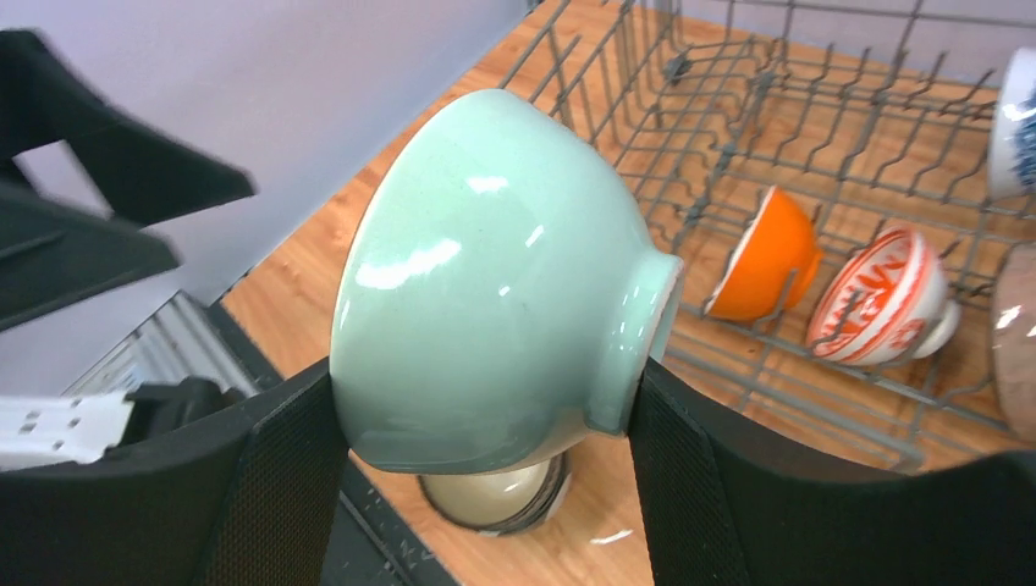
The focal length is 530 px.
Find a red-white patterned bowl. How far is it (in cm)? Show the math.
Location: (893, 271)
Endpoints: (844, 266), (919, 356)
Size in pixels = sqrt((919 - 844)^2 + (356 - 266)^2) = 117 px
Physical size ≈ 7.8 cm
Depth = focal length * physical size / size in pixels = 530 * 7.8 / 117 = 35.3 cm
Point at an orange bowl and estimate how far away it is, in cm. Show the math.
Location: (778, 255)
Endpoints: (744, 320), (802, 211)
Size in pixels = sqrt((802 - 744)^2 + (320 - 211)^2) = 123 px
Physical size ≈ 9.1 cm
Depth = focal length * physical size / size in pixels = 530 * 9.1 / 123 = 39.2 cm
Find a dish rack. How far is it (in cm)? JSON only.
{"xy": [721, 110], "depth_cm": 60.3}
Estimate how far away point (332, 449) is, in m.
0.122
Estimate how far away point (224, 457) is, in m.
0.078
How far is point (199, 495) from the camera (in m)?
0.071
